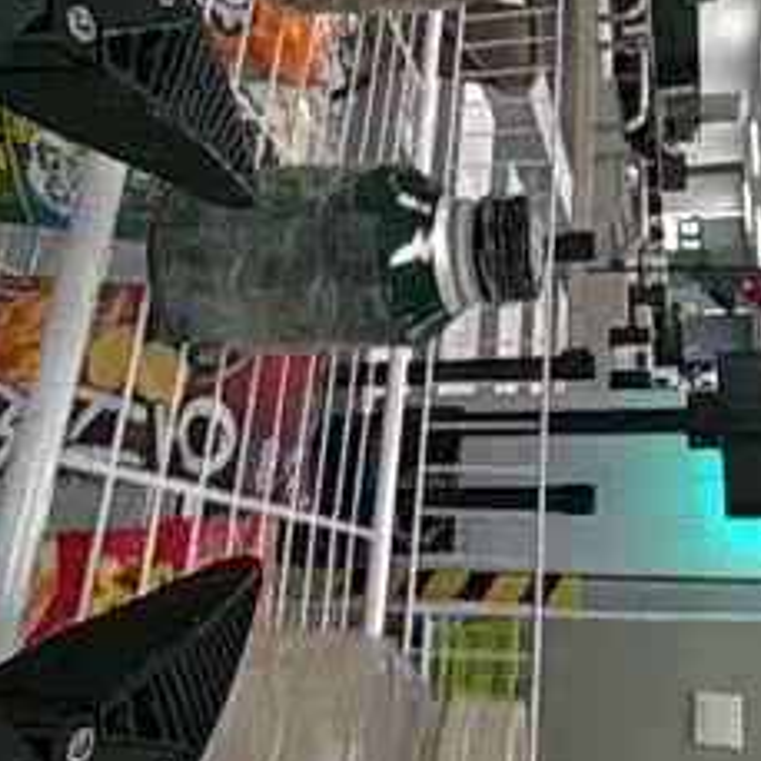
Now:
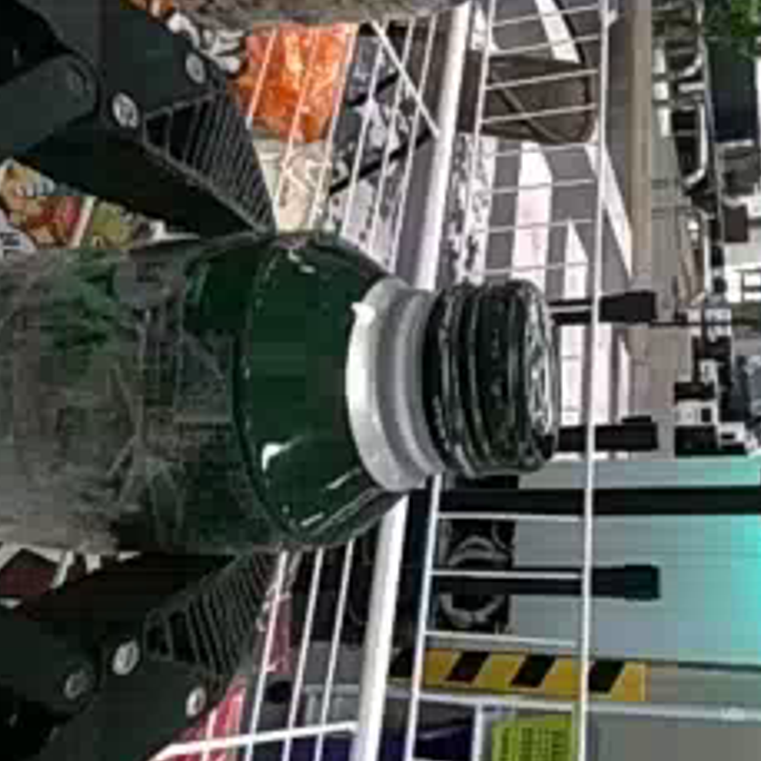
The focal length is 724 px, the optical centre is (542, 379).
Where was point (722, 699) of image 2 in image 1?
[644, 603]
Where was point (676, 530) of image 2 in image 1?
[610, 449]
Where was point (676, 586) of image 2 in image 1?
[609, 502]
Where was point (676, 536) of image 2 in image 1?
[610, 456]
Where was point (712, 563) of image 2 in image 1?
[641, 479]
